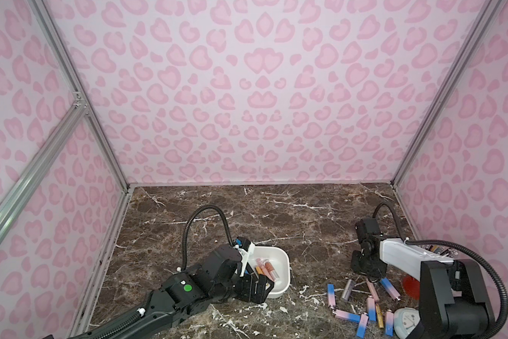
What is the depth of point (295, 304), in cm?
89.9
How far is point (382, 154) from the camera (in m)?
1.171
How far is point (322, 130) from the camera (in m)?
1.088
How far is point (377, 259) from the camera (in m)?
0.695
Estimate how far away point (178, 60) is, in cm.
89.2
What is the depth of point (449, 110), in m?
0.955
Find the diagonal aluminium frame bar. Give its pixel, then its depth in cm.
(23, 186), 68.9 cm
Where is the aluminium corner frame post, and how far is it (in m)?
(67, 61), 0.850 m
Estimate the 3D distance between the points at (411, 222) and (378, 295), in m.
0.422
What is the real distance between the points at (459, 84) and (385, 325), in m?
0.788
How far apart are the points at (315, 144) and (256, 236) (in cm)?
43.4
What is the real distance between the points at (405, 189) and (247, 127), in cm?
74.1
